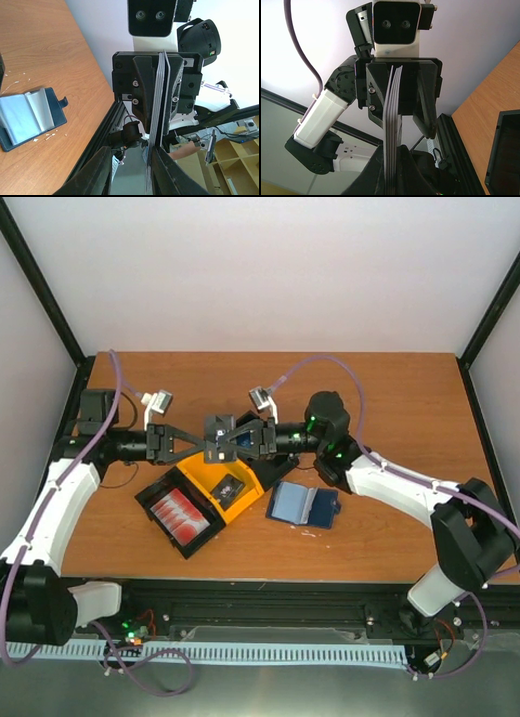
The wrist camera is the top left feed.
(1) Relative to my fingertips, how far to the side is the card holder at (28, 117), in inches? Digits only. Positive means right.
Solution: -8.7
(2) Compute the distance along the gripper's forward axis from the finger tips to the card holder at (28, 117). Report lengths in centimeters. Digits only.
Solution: 21.9
